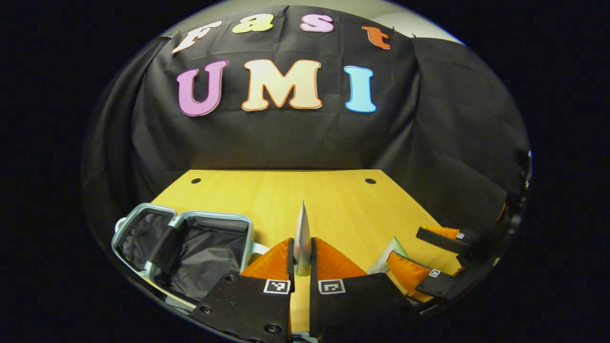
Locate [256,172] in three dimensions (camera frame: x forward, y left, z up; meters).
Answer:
(0.702, 0.233, 0.017)

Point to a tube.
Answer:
[301,228]

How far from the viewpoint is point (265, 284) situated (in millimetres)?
61

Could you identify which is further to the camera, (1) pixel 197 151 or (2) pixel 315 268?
(1) pixel 197 151

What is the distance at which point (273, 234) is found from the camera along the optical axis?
14.43 inches

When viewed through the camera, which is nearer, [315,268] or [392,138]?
[315,268]

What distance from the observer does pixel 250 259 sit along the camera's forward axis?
256 millimetres

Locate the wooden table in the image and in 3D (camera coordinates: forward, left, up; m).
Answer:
[286,195], at (0.544, 0.068, -0.081)

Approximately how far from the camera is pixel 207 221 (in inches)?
12.28

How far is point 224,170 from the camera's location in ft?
2.290

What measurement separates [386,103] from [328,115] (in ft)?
1.053

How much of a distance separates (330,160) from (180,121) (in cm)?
80.1

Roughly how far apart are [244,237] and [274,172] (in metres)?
0.436

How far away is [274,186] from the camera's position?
0.593 metres

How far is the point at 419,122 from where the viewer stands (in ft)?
1.983

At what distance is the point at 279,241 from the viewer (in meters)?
0.347

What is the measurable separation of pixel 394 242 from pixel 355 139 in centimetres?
61.0

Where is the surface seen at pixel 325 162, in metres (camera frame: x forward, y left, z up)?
(0.752, -0.104, 0.071)

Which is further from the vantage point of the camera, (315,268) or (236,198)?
(236,198)
